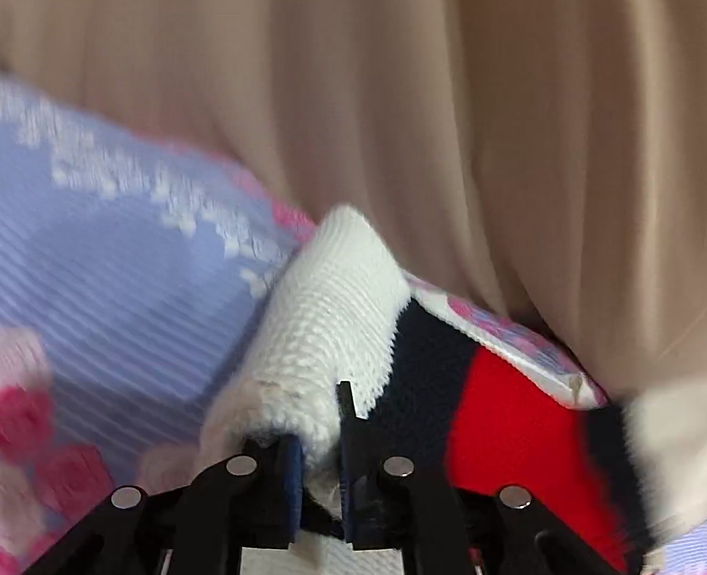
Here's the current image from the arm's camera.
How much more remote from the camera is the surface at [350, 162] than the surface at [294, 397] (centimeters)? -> Subtracting the depth of the surface at [294, 397] from that of the surface at [350, 162] gives 23.5 cm.
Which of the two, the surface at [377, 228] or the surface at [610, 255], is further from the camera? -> Seen from the camera, of the surface at [377, 228] and the surface at [610, 255] the further one is the surface at [377, 228].
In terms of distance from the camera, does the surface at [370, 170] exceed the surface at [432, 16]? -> Yes.
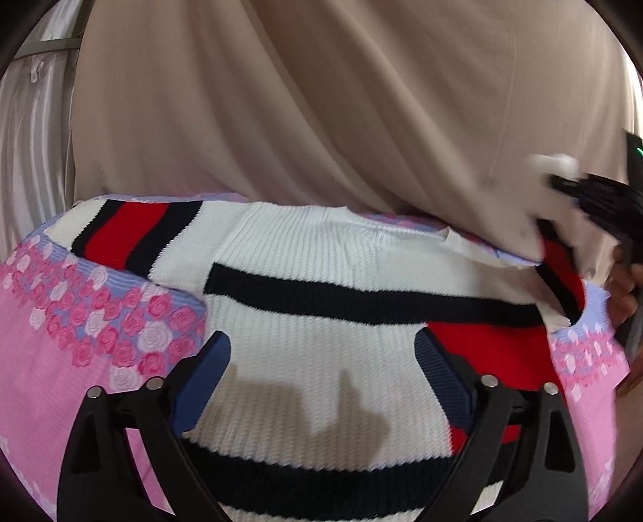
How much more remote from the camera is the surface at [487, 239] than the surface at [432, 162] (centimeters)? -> Subtracting the depth of the surface at [432, 162] from that of the surface at [487, 239] gives 8.8 cm.
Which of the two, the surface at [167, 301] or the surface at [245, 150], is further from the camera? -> Seen from the camera, of the surface at [167, 301] and the surface at [245, 150] the further one is the surface at [245, 150].
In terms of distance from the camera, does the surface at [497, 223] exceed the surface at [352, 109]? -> Yes.
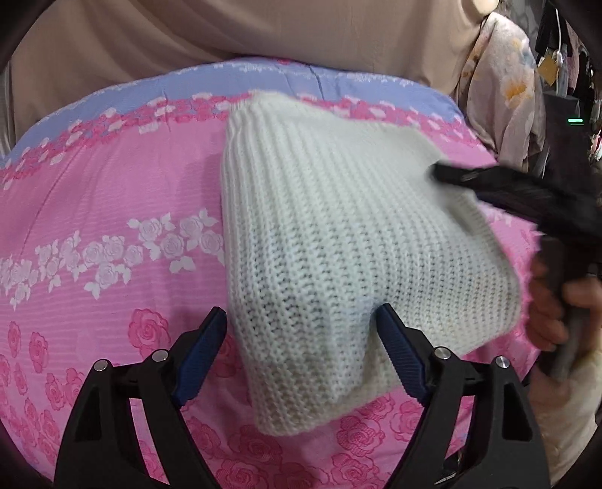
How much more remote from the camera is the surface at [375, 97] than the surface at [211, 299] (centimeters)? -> Subtracting the depth of the surface at [211, 299] from that of the surface at [375, 97] gives 27.8 cm.
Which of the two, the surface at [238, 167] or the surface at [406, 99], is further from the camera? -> Seen from the camera, of the surface at [238, 167] and the surface at [406, 99] the further one is the surface at [406, 99].
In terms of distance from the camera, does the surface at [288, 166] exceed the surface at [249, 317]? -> Yes.
